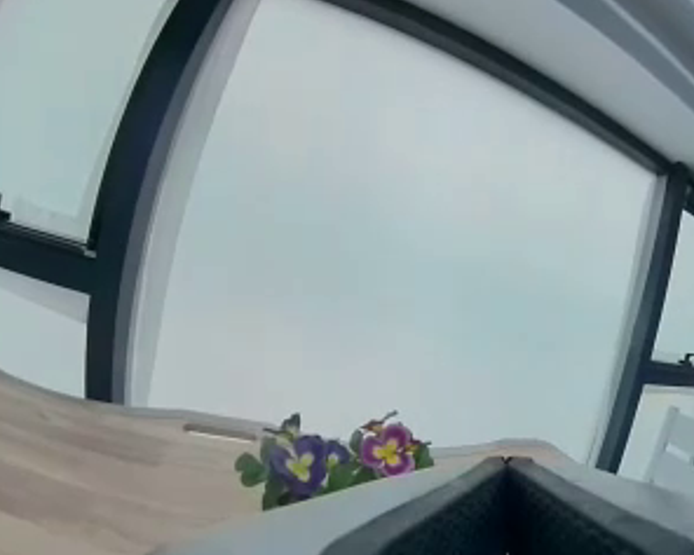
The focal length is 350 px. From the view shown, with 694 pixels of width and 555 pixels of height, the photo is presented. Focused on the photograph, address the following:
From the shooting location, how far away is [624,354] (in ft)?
3.35

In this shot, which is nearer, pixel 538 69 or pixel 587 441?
pixel 538 69

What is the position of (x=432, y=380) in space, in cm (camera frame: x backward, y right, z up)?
(-99.4, 23.5, -30.3)

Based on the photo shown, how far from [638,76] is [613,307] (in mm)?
819

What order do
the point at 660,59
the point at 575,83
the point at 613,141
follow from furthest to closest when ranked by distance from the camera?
the point at 613,141 > the point at 575,83 > the point at 660,59

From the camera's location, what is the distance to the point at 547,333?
101.4 cm

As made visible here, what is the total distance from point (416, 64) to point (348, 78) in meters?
0.20

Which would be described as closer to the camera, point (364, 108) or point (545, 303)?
point (364, 108)

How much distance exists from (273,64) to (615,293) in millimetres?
1333

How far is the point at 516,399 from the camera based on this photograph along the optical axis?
1.02 m

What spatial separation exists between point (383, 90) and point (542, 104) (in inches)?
20.33

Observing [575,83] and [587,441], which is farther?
[587,441]

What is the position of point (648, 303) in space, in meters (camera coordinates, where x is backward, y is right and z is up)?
(-0.972, 1.083, -0.094)

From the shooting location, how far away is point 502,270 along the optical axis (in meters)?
0.99

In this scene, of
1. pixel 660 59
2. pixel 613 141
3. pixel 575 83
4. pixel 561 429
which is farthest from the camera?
pixel 561 429

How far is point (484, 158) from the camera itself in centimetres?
95.8

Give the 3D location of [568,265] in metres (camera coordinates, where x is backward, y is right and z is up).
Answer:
(-1.003, 0.715, 0.045)

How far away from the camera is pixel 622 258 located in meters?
1.02

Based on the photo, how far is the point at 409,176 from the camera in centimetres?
94.9

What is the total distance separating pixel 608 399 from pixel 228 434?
1.27 metres

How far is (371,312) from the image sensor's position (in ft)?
3.17

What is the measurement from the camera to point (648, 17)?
2.048 feet

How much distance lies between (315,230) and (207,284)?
0.30 meters
